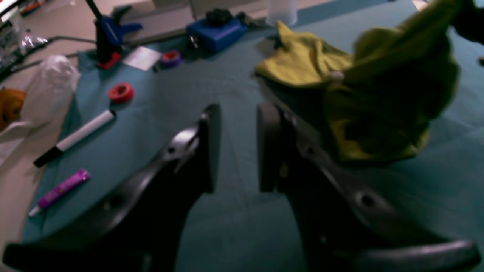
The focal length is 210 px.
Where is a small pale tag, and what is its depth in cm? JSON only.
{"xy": [336, 76], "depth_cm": 27.8}
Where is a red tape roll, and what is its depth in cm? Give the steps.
Location: (121, 92)
Endpoints: (110, 99), (131, 87)
Size in pixels = √((131 − 110)² + (99 − 87)²) = 24 px
True size ≈ 4.7 cm
Depth = focal length × true size ÷ size in pixels = 210 × 4.7 ÷ 24 = 41.1 cm
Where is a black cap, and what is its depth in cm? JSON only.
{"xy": [47, 157], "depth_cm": 33.5}
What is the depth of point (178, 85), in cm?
43.3
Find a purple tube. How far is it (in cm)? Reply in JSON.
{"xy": [61, 190], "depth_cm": 29.4}
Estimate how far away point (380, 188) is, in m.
0.253
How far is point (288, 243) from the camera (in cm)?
22.9
